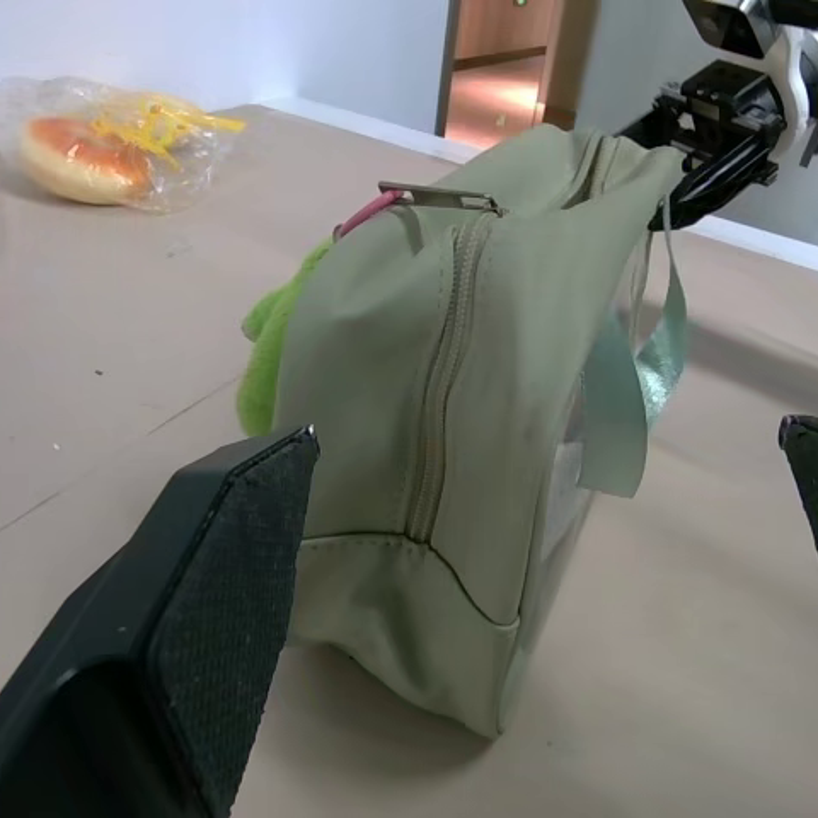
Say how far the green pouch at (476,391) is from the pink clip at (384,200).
approx 2.6 inches

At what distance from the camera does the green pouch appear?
It's roughly 6.7 inches from the lens.

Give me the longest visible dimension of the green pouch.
I'd say 8.4 inches.

